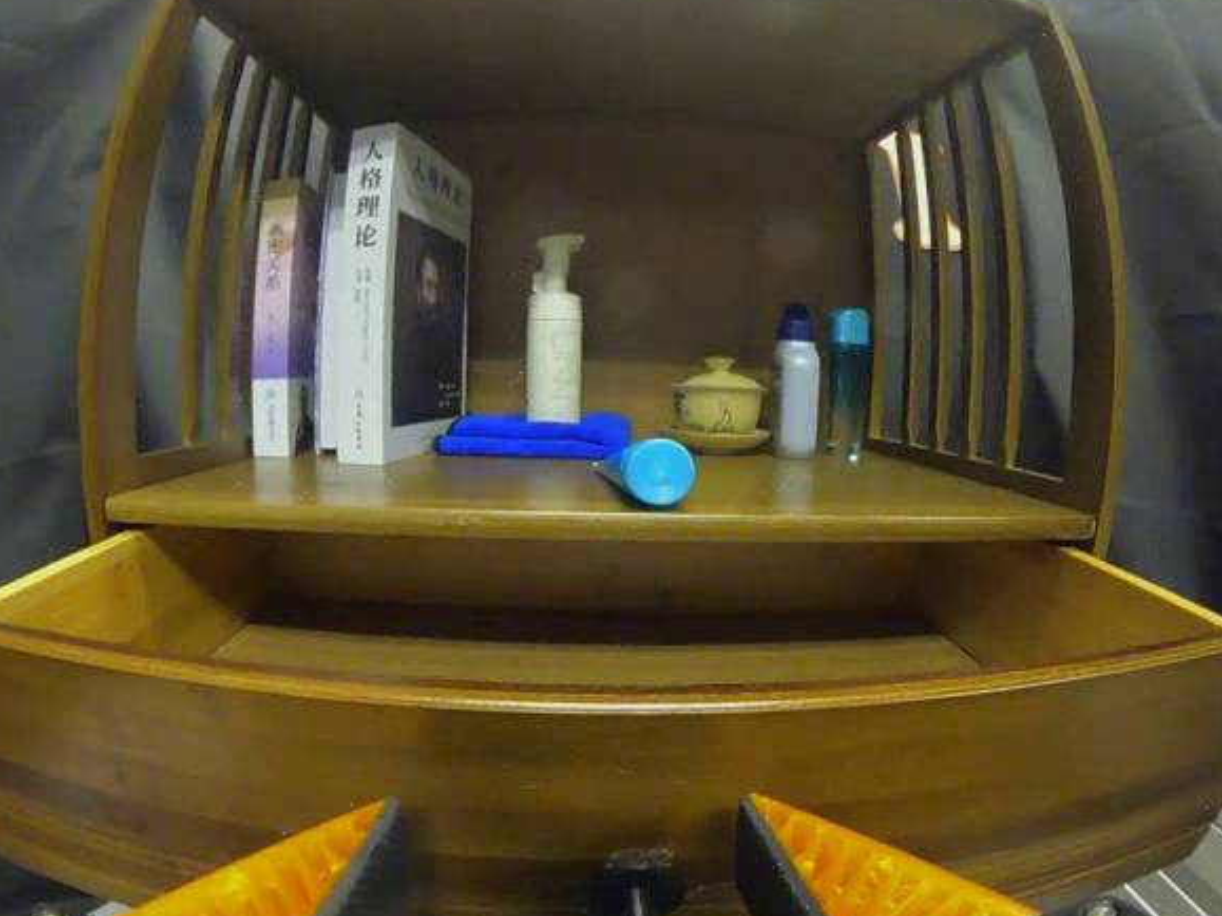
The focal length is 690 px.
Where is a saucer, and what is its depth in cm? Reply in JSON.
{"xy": [720, 444], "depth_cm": 52.3}
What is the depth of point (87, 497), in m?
0.297
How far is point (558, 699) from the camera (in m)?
0.139
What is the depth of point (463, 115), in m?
0.557
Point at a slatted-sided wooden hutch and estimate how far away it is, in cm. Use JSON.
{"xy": [596, 9], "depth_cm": 34.9}
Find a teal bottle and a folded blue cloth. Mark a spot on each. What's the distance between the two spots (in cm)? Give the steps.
Teal bottle: pixel (847, 383), depth ≈ 53.9 cm
Folded blue cloth: pixel (532, 433), depth ≈ 49.7 cm
Gap across the image ≈ 26.7 cm
Depth gap = 53.9 - 49.7 = 4.2 cm
Total distance = √(gap across the image² + depth gap²) = √(26.7² + 4.2²) = 27.0 cm
